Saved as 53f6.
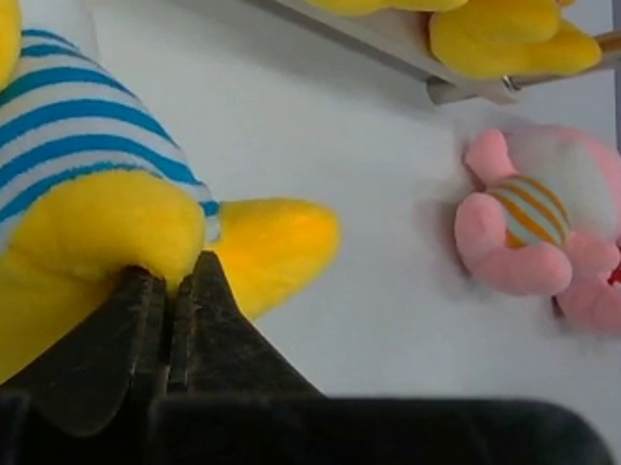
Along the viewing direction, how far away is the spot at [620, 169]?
roughly 60.6cm
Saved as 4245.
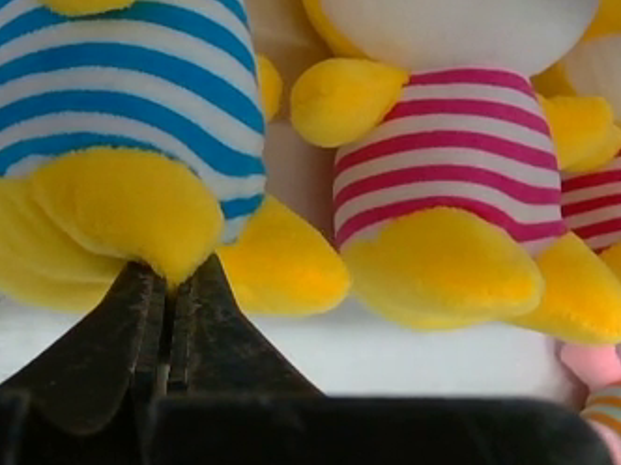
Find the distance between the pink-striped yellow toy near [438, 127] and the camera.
roughly 23.3cm
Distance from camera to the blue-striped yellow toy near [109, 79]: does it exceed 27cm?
no
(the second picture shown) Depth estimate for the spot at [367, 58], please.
roughly 24.2cm
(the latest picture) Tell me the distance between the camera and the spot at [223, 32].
roughly 15.8cm
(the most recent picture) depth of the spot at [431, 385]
roughly 41.7cm
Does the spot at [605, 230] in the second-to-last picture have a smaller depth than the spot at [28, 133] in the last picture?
no
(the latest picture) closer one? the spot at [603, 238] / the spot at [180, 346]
the spot at [180, 346]
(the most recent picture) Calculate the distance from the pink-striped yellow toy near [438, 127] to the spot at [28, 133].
roughly 13.7cm
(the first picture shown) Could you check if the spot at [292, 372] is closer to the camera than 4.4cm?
no
